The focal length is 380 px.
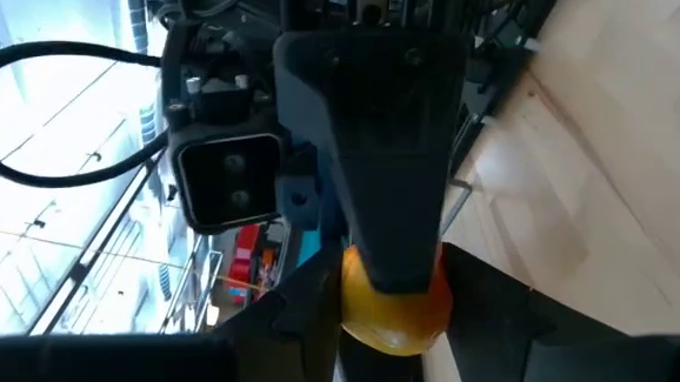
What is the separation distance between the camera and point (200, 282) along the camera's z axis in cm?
471.6

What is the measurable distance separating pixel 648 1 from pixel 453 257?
338mm

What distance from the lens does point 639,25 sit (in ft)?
0.967

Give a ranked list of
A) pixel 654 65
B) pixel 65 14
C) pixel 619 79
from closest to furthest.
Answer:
pixel 654 65 < pixel 619 79 < pixel 65 14

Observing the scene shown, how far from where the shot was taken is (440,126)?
0.339 feet

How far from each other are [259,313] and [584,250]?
0.320m

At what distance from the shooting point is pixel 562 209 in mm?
335

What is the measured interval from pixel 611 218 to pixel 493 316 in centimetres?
27.9

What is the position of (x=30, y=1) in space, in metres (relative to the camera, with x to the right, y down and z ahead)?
(-2.306, -1.410, 2.937)

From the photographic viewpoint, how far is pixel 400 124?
0.105m

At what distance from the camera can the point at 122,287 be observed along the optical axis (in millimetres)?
4063

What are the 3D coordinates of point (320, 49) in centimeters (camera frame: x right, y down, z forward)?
(-0.6, -4.1, 11.1)

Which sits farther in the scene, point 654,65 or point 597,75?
point 597,75

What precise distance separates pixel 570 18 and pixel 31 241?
12.630 ft

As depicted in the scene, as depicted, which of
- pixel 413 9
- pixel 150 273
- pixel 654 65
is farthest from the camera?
pixel 150 273

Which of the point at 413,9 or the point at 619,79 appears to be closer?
the point at 413,9

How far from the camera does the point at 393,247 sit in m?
0.083

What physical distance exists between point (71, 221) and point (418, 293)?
4.051 metres

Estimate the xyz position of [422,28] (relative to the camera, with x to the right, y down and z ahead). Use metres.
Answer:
(0.027, -0.052, 0.121)

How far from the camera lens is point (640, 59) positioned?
286mm

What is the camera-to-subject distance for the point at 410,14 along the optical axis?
0.123 meters

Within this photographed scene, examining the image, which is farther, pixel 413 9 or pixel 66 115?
pixel 66 115

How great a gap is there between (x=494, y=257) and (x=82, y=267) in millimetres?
3409
